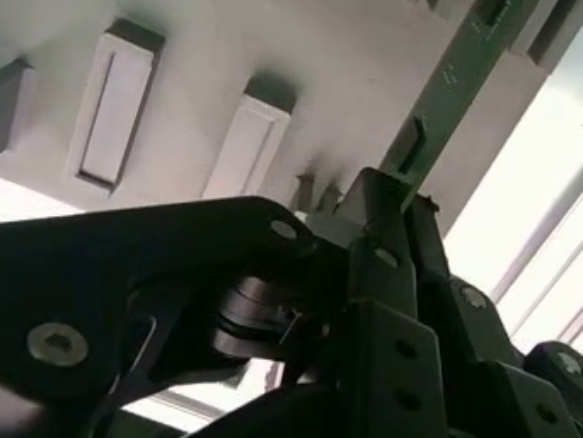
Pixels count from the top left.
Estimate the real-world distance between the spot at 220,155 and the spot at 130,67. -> Estimated: 4.0 centimeters.
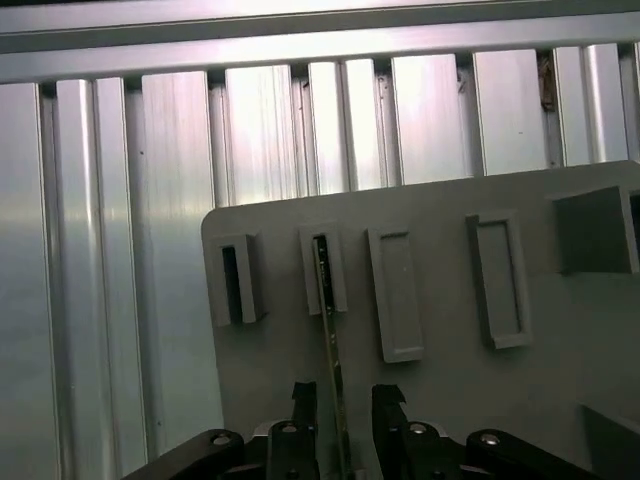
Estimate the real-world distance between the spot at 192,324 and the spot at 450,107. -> Estimated: 15.9 centimeters.
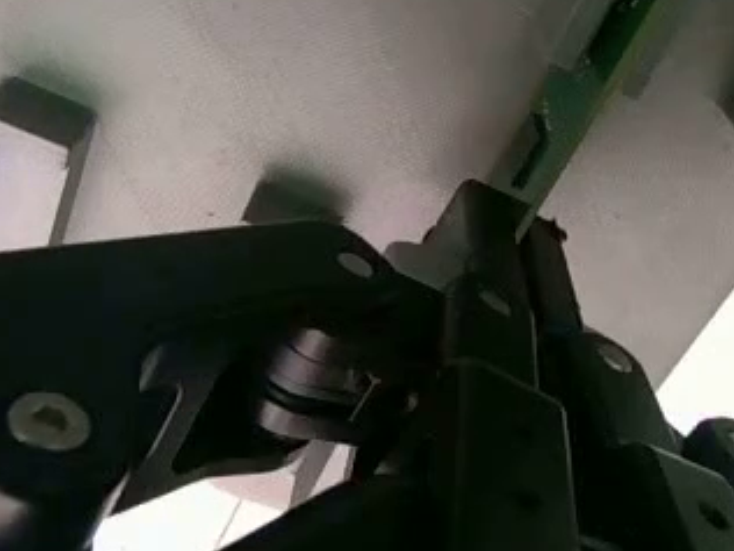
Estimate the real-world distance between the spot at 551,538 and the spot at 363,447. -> Estimated: 4.1 centimeters.
